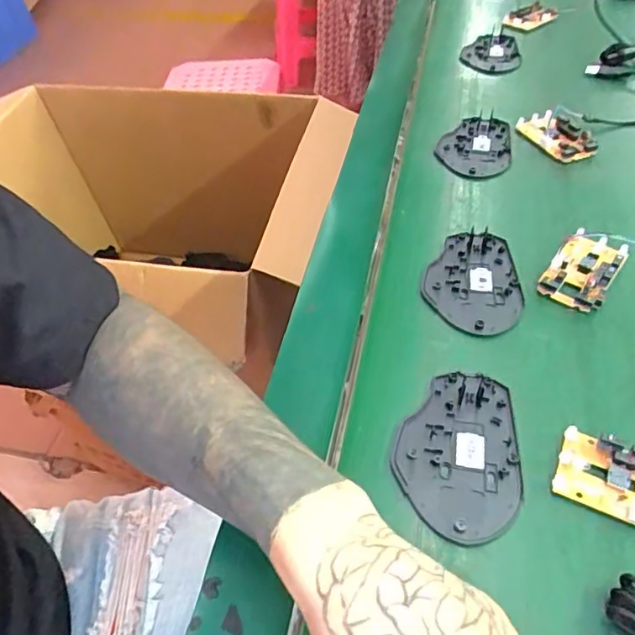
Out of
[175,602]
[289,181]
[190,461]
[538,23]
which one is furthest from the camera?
[289,181]

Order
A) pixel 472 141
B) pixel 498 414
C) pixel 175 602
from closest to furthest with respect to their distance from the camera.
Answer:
pixel 498 414, pixel 175 602, pixel 472 141

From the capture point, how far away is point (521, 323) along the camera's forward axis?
0.401 metres

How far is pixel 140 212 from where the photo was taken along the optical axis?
1115mm

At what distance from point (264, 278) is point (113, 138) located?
0.601 meters

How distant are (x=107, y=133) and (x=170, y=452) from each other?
89.5cm

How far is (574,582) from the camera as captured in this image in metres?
0.280

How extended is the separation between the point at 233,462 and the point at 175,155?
0.878 m

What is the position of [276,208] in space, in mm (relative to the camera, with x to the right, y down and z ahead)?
(-77, -206, 1033)

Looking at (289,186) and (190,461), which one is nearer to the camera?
(190,461)

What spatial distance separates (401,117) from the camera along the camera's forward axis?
0.628 meters

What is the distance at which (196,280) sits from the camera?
61.0 centimetres

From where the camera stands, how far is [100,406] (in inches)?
12.02

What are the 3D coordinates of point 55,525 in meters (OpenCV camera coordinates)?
(-0.223, 0.177, 0.465)

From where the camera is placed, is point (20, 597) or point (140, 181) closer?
point (20, 597)

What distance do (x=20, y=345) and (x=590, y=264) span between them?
40.4 centimetres

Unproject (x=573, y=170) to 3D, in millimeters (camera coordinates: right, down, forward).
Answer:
(253, -146, 539)

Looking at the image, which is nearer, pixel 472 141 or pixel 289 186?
pixel 472 141

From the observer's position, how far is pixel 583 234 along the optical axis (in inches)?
18.02

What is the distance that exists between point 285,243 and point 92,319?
79.1cm

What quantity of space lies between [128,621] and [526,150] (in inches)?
21.98

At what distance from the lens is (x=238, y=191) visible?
1034mm

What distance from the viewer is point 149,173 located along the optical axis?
1.055m
